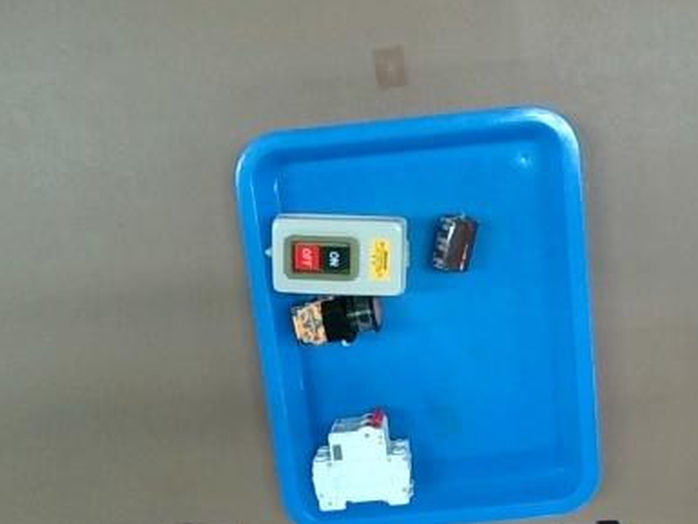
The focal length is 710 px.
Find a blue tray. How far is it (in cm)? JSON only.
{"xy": [479, 361], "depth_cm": 58.9}
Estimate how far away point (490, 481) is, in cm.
60.2
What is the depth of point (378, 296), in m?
0.58
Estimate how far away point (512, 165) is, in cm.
56.0
